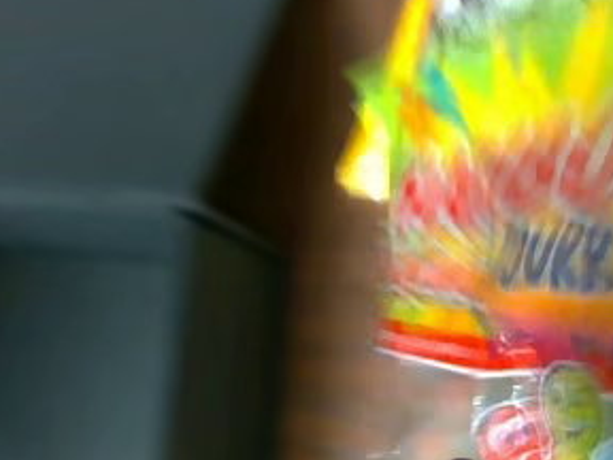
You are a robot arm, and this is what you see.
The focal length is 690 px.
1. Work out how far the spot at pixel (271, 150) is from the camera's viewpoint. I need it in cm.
28.0 cm
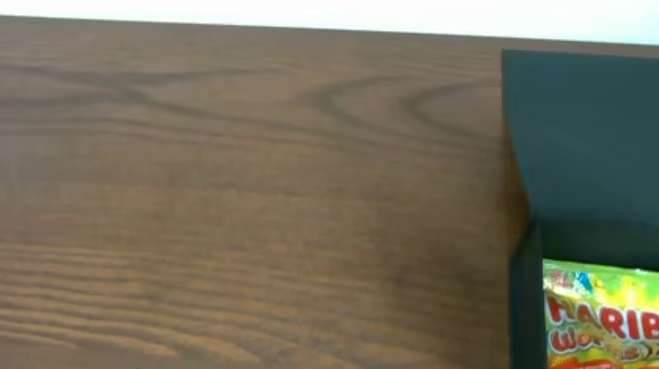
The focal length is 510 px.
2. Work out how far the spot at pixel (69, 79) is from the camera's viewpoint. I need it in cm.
55.1 cm
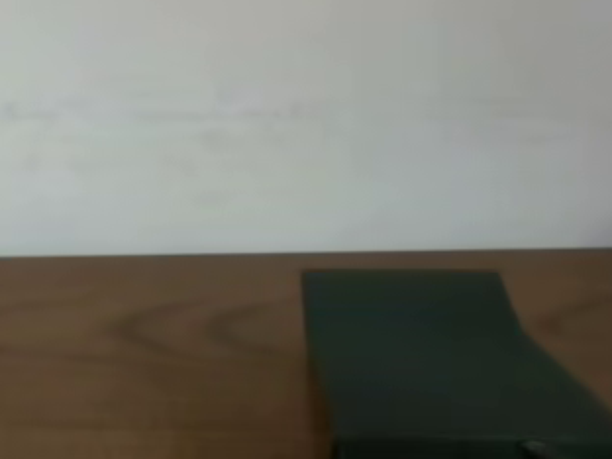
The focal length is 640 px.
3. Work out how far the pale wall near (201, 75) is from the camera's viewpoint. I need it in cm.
58.7 cm
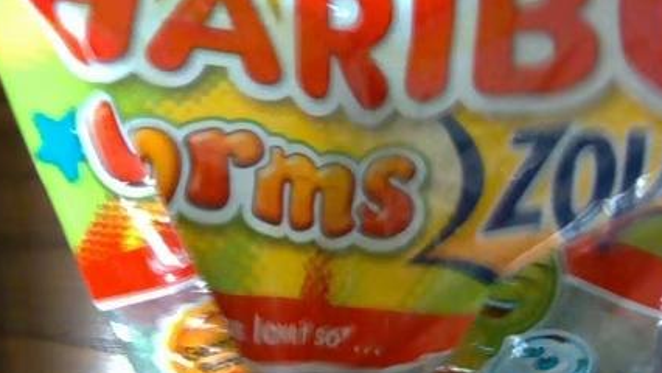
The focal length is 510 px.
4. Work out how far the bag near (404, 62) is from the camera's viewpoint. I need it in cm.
7.9 cm
